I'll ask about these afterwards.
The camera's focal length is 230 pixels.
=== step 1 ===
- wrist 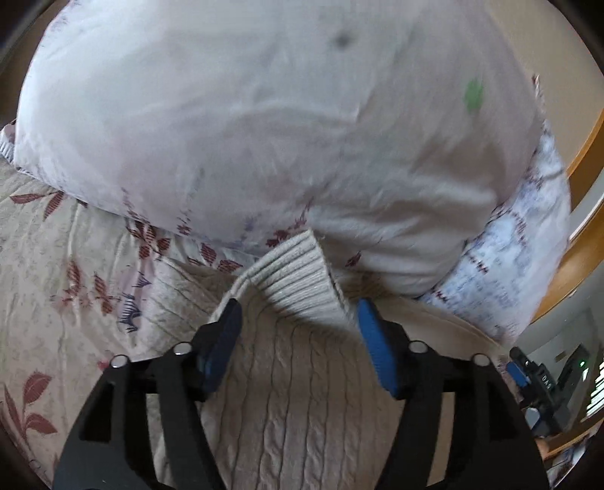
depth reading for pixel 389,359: 72 millimetres
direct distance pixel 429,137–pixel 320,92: 65 millimetres
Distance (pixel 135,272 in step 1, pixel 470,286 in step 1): 351 millimetres
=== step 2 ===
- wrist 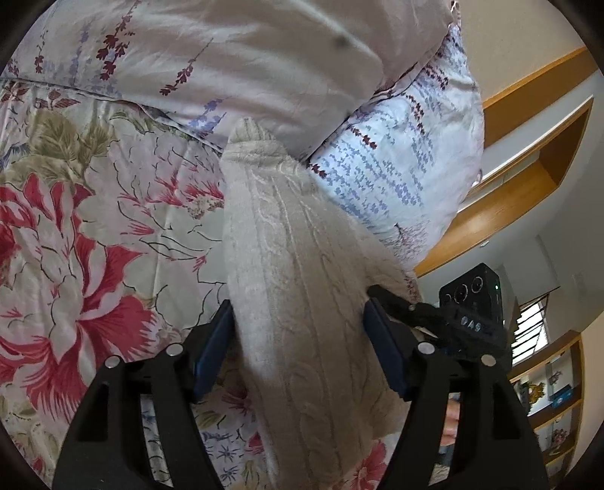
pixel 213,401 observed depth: 86 millimetres
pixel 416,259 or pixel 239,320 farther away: Pixel 416,259
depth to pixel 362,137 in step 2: 237 millimetres
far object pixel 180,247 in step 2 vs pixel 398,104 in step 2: Pixel 398,104 in step 2
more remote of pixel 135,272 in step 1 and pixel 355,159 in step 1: Pixel 135,272 in step 1
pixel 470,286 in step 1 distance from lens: 238 millimetres
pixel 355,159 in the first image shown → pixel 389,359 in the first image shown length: 88 millimetres
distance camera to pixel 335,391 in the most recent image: 92 millimetres
